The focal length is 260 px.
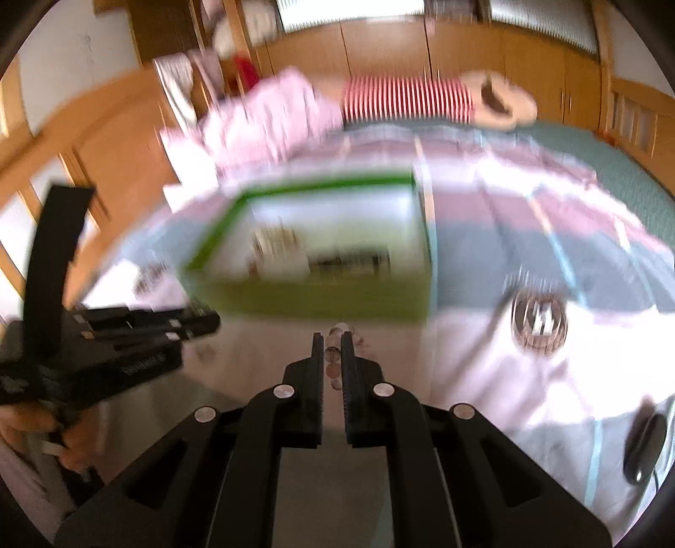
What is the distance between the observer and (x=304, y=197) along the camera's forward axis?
0.393 meters

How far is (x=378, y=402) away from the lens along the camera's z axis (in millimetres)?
74

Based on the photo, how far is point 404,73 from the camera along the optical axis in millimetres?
904

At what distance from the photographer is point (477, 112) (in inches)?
27.34

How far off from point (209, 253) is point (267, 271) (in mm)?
86

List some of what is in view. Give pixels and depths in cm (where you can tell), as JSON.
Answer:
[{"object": "blurred green box", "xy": [321, 295], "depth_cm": 24.1}, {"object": "patterned bedspread", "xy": [485, 358], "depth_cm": 20.2}, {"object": "pink bead bracelet", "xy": [334, 366]}]

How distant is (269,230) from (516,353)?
34.0 centimetres

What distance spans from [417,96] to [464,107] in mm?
186

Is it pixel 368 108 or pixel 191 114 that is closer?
pixel 191 114

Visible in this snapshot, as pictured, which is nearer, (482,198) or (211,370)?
(211,370)

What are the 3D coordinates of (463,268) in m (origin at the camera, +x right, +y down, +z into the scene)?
(0.154, -0.007, 0.282)

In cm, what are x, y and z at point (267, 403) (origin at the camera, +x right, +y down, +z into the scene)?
(-2.1, 4.0, 7.2)

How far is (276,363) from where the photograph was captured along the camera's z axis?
245 mm

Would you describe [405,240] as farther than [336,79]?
No

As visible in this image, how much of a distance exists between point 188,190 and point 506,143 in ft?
2.831

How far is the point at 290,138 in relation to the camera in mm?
659

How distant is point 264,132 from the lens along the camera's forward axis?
2.070 ft

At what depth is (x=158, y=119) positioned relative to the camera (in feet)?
1.844
